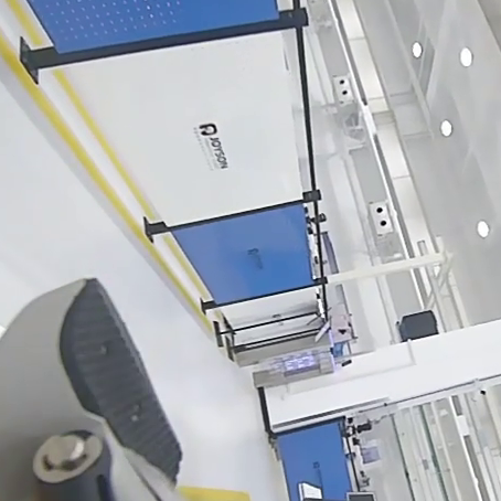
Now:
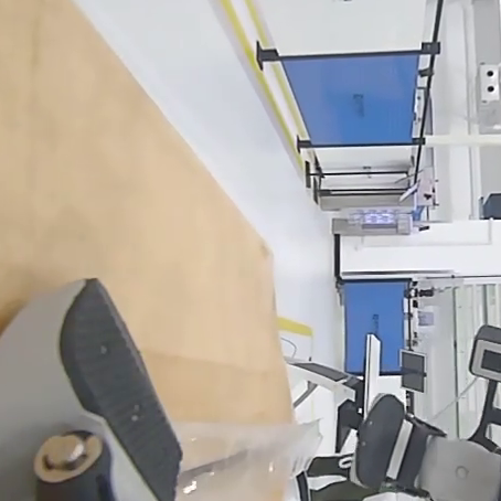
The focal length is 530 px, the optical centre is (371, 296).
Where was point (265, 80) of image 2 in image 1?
[157, 251]
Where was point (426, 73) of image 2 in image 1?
[316, 219]
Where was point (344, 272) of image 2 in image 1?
[275, 424]
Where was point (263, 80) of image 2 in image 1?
[155, 252]
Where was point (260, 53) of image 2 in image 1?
[149, 227]
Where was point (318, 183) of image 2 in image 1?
[230, 341]
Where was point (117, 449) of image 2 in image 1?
on the gripper
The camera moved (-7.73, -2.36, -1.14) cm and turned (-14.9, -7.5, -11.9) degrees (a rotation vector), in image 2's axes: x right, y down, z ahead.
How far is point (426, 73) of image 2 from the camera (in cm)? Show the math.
Match in image 1: (316, 219)
Lens distortion: small
With the camera's turn undone = (316, 219) rotated by (14.9, 7.5, 11.9) degrees = (417, 67)
Parallax in x = 417 - 426 = -9 px, too small to triangulate
Depth ~ 335.7 cm
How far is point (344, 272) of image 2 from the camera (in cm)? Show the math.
Match in image 1: (275, 424)
Lens distortion: small
With the camera's turn undone = (275, 424) rotated by (14.9, 7.5, 11.9) degrees = (337, 269)
Parallax in x = 337 - 344 = -7 px, too small to triangulate
Depth ~ 598.2 cm
